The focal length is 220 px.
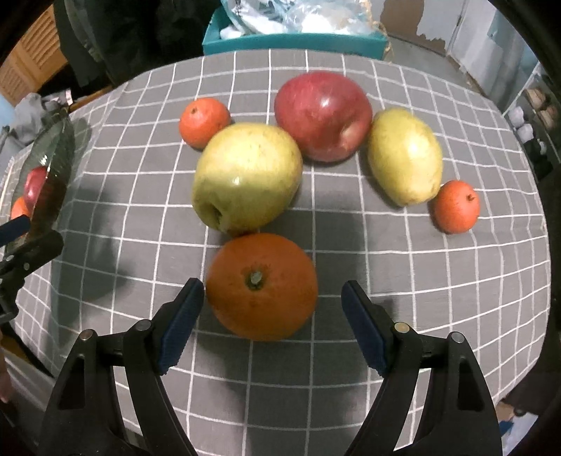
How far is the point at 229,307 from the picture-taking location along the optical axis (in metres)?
0.10

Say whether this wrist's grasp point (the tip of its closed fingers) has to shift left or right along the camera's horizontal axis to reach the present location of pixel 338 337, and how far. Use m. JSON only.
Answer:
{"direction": "right", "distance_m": 0.045}

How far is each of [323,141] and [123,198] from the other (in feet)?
0.59

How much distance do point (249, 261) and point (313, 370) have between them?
89 millimetres

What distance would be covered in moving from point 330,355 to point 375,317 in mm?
69

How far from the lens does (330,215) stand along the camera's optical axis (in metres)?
0.16

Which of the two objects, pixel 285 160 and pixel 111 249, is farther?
pixel 111 249

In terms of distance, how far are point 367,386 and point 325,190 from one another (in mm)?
154

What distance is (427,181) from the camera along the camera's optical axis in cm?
11.7

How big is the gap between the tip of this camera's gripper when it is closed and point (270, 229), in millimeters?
48

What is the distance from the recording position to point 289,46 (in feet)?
0.94

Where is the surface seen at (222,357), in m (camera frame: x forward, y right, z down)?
(0.127, -0.034, 0.090)

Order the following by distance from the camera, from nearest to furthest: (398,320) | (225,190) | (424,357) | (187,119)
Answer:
(424,357)
(225,190)
(398,320)
(187,119)

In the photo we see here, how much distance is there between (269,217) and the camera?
121 mm

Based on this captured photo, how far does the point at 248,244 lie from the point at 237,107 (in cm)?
15.8

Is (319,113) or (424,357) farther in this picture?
(319,113)

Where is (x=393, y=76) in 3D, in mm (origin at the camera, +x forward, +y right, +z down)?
(182, 147, -181)

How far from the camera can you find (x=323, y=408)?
0.10m

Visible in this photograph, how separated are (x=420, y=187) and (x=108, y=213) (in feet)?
0.86

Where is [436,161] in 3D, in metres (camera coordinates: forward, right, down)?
(0.111, 0.113, -0.045)

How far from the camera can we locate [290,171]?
116mm

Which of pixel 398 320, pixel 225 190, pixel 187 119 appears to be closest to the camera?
pixel 225 190

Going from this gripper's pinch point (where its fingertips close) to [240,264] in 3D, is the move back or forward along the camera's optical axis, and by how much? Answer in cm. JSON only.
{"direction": "back", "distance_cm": 2.6}

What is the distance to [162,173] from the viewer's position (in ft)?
0.58

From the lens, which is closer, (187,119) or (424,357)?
(424,357)

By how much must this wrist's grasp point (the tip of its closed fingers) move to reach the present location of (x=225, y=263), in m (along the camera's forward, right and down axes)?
(-0.022, -0.024, -0.018)

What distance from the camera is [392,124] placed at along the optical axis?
0.401 ft
